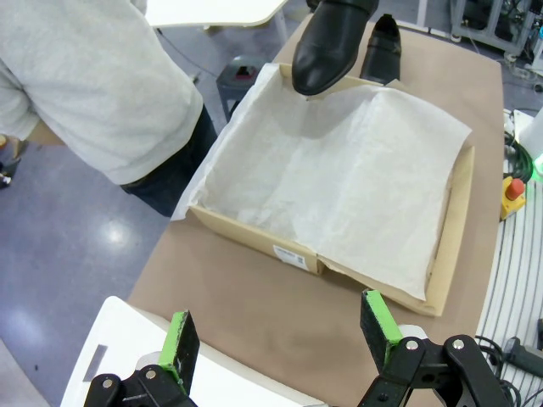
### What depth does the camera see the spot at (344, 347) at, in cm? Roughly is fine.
44

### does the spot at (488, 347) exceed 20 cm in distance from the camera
Yes

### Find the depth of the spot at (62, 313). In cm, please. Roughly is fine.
161

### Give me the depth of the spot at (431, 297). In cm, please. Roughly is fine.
43

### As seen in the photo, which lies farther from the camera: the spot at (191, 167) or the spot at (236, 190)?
spot at (191, 167)

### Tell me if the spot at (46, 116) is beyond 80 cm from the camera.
No

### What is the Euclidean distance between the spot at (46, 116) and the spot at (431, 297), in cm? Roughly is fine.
79

